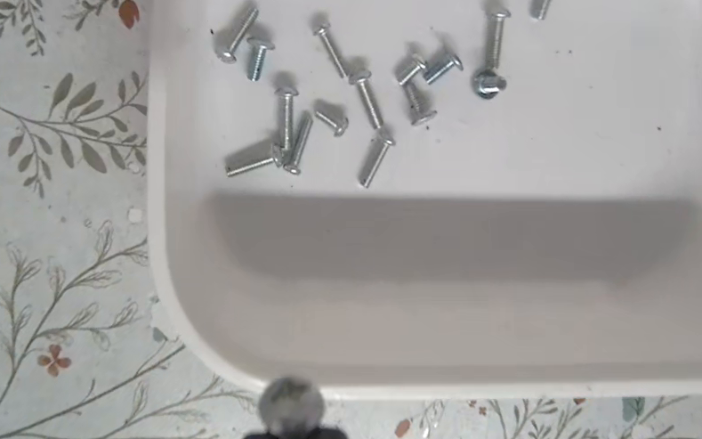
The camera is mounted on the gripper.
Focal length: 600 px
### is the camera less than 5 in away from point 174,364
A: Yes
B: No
B

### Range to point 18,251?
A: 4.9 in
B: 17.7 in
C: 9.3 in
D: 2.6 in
C

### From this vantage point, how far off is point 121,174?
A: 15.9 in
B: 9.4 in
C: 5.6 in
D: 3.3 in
B

